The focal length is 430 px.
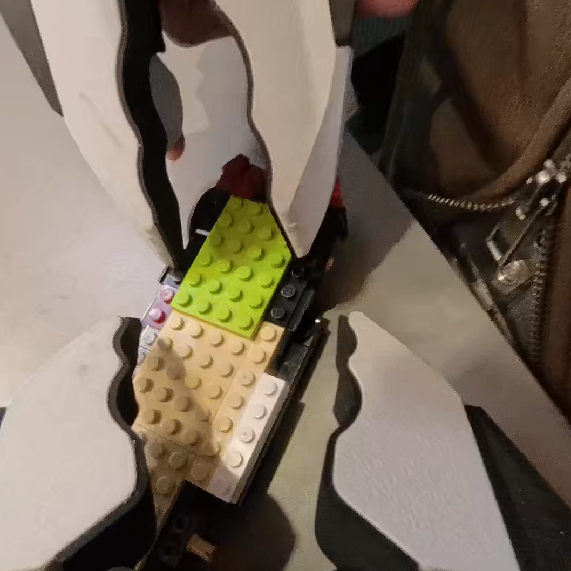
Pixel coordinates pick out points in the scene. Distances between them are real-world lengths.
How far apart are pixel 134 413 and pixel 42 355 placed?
9.6 cm

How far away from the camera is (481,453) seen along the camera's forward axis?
0.080 meters

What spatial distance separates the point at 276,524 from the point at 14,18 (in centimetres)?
16.6

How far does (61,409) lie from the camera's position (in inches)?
3.17

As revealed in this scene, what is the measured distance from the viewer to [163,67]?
0.555 feet

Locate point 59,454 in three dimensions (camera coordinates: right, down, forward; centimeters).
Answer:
(-4.1, 3.1, 7.0)

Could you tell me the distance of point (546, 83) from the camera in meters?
0.128

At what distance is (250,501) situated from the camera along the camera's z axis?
137 mm

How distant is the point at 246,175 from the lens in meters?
0.167

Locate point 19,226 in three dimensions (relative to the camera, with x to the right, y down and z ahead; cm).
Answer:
(-13.1, -2.6, 20.4)

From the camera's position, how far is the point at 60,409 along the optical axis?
0.264 ft

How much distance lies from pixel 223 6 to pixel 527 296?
12.1cm

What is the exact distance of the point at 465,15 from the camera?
145mm

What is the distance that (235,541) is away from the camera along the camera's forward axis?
0.131m

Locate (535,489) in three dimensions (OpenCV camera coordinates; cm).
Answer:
(4.1, 3.5, 7.3)
